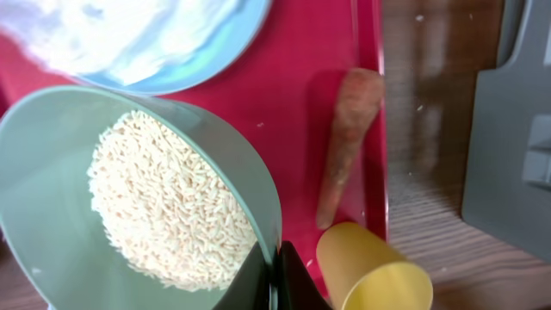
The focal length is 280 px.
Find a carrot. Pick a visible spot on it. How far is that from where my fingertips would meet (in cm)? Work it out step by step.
Where the fingertips would meet: at (273, 255), depth ≈ 9.5 cm
Carrot: at (362, 86), depth ≈ 21.1 cm
Ahead = object depth - fingertip depth = 21.1 - 9.5 = 11.6 cm
Right of the fingertips ≈ 6.7 cm
Down from the fingertips ≈ -8.6 cm
Total distance = sqrt(ahead^2 + right^2 + down^2) = sqrt(11.6^2 + 6.7^2 + (-8.6)^2) = 15.9 cm
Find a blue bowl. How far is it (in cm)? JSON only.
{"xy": [176, 77], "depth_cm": 21.3}
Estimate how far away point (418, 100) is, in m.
0.263
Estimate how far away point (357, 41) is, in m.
0.235
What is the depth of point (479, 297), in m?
0.348
